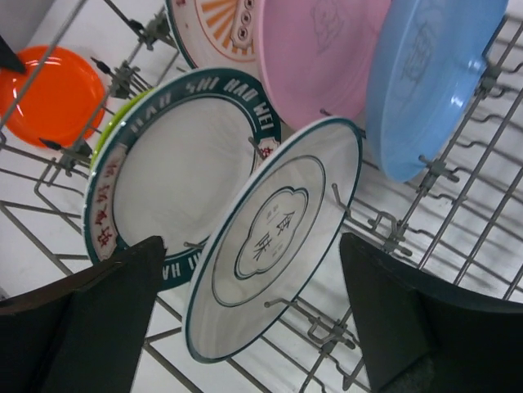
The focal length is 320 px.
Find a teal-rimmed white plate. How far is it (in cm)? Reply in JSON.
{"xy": [274, 237], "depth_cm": 23.7}
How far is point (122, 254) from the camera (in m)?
0.12
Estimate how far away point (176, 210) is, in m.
0.28
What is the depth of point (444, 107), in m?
0.30
